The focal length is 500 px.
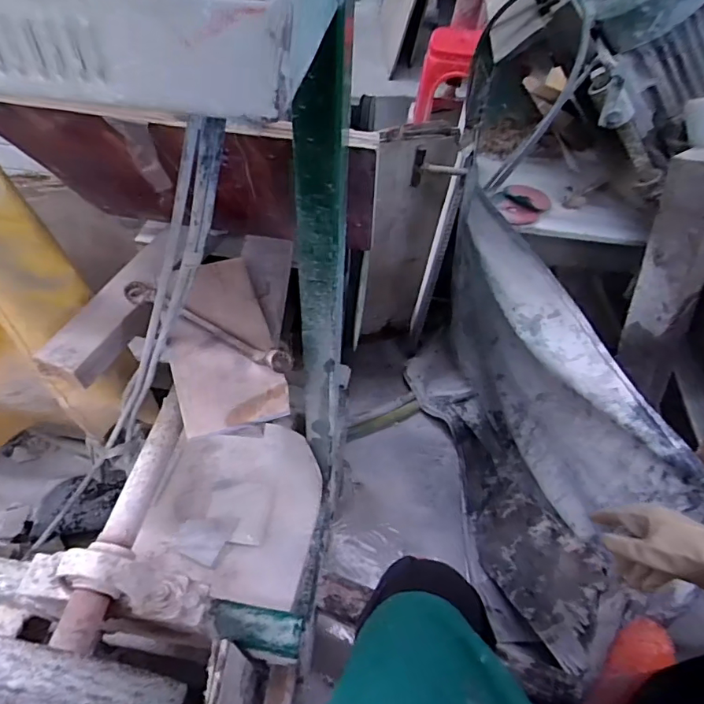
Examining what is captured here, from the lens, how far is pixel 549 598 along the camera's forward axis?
1.062 meters

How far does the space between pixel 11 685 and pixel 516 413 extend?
3.302ft

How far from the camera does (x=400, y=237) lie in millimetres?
1348

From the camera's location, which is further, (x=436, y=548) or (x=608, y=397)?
(x=436, y=548)

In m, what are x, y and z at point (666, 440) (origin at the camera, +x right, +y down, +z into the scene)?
(0.445, 0.125, 0.710)

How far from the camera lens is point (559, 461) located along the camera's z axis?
1.053m

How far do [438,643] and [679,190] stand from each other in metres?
0.744

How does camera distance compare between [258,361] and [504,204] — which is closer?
[258,361]

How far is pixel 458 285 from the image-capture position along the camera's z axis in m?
1.287

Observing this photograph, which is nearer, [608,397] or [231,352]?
[231,352]

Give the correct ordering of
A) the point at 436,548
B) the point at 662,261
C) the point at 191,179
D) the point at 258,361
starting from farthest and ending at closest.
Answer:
the point at 436,548
the point at 662,261
the point at 258,361
the point at 191,179

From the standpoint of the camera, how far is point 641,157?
81.1 centimetres

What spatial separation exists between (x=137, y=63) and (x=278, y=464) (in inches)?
30.95

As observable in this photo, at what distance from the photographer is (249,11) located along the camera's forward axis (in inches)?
7.44

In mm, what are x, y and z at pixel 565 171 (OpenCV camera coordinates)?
(423, -359, 996)

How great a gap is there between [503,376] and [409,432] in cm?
46.9

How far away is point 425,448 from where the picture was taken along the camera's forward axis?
4.964ft

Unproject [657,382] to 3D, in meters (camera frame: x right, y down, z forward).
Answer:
(0.676, 0.067, 1.109)

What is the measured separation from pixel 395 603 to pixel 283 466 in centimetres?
46.3

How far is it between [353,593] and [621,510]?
0.522 metres

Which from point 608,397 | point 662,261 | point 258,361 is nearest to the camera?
point 258,361

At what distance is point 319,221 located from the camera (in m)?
0.492

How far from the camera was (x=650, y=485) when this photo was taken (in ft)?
2.480
